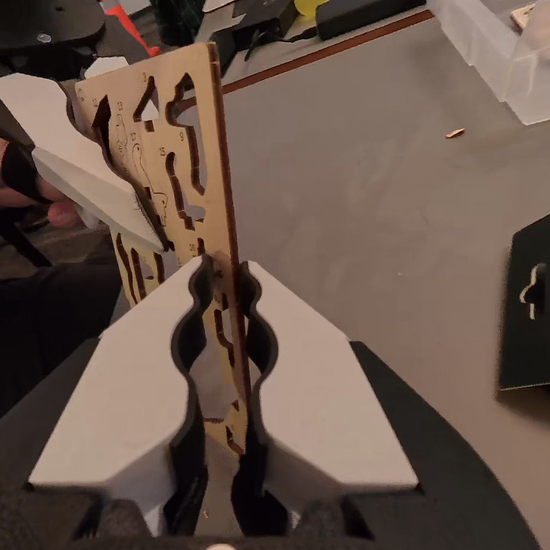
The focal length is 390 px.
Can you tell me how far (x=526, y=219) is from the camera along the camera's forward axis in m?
0.24

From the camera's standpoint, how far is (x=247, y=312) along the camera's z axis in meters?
0.13

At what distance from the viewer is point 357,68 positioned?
0.43 metres

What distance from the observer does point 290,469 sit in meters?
0.07

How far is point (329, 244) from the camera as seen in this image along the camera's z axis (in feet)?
0.89

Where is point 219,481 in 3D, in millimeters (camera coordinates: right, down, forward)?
(-28, 102, 181)

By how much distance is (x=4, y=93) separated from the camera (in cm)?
15.6

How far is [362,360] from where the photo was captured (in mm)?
91

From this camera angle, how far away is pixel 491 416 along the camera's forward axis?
176 millimetres

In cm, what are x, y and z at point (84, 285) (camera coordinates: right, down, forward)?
(-17.1, 1.1, 32.5)

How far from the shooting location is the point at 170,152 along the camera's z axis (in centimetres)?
13.4
